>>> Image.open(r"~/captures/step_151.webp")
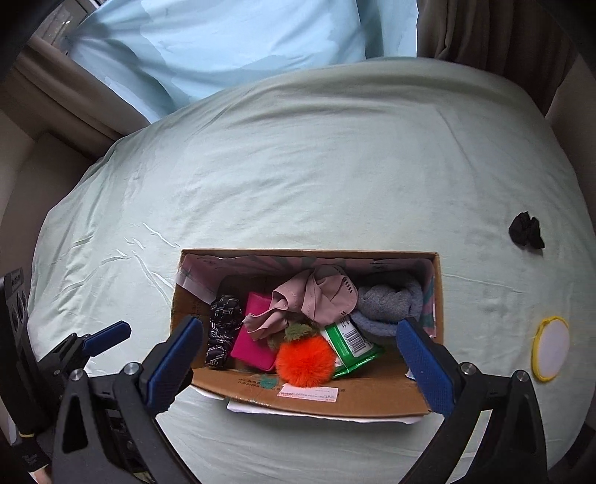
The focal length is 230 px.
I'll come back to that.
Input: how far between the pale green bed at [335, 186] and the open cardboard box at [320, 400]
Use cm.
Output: 30.5
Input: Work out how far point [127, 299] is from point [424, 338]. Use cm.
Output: 55.9
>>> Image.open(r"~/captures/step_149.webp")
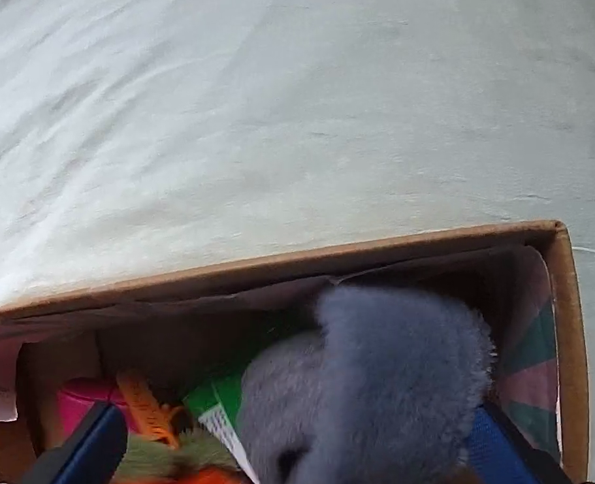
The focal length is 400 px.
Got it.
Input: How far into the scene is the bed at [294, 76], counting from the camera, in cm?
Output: 21.3
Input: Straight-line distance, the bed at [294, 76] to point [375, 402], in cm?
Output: 17.9
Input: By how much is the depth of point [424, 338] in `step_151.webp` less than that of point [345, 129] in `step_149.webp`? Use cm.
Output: 11.6
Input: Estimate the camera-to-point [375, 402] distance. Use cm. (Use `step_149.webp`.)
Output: 9.7
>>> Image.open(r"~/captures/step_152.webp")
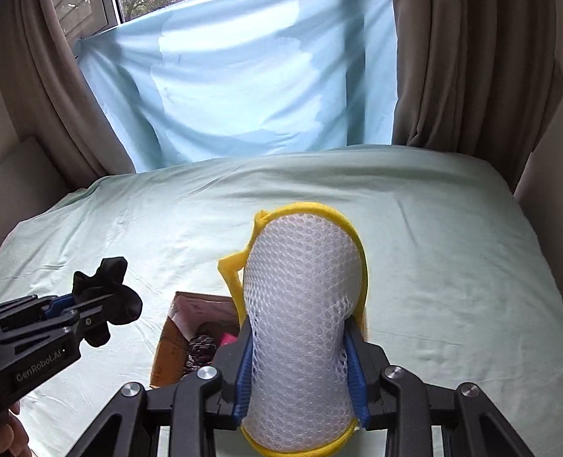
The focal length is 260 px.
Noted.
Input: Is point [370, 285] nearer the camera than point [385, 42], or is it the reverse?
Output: point [370, 285]
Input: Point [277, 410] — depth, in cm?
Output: 7.9
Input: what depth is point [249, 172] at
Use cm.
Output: 71.2
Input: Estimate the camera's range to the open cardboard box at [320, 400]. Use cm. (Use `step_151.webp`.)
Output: 20.3
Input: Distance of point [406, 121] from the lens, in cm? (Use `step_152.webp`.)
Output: 68.1
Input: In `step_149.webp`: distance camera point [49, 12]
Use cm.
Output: 26.5
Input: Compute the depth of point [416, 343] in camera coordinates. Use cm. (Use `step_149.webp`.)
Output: 10.2
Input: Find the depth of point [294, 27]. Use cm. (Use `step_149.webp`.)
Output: 21.7
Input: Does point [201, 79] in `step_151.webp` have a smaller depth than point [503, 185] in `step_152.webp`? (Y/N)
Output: N
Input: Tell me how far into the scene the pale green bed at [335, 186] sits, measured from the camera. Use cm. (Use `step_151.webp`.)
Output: 35.5
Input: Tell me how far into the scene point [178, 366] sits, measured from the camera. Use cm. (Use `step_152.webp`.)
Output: 36.7
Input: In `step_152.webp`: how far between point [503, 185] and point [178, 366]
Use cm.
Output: 94.1
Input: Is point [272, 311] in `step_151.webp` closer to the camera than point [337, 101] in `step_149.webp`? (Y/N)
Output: N
